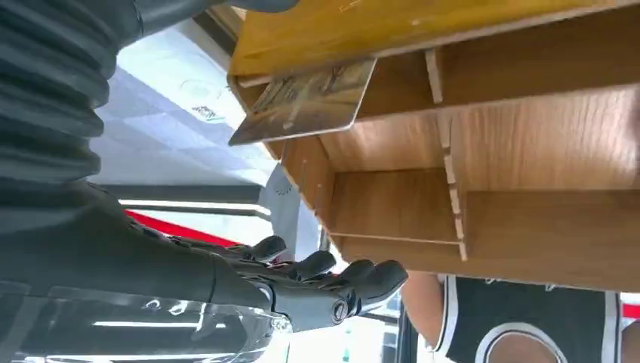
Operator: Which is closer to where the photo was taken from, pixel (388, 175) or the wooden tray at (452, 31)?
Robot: wooden tray at (452, 31)
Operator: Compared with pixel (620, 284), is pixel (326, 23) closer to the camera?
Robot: yep
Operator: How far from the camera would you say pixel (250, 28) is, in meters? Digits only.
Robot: 0.166
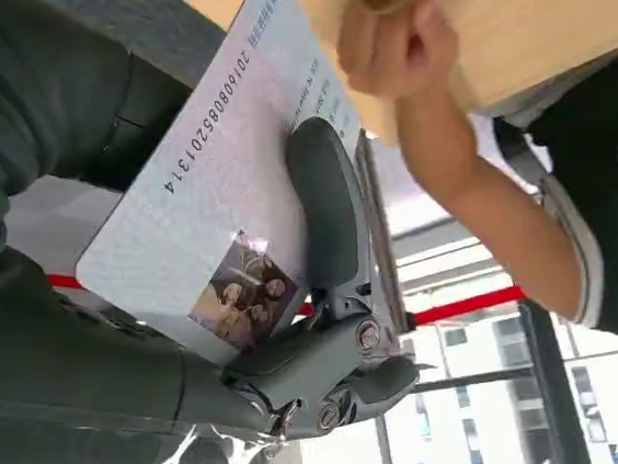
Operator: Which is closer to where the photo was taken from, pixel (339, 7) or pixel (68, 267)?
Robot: pixel (339, 7)
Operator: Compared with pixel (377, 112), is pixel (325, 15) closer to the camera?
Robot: yep
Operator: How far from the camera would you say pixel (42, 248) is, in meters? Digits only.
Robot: 3.307
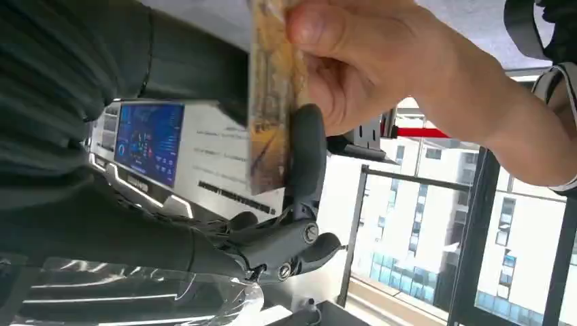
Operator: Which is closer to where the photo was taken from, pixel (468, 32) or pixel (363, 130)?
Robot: pixel (363, 130)
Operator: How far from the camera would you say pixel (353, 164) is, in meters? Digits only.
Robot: 3.963
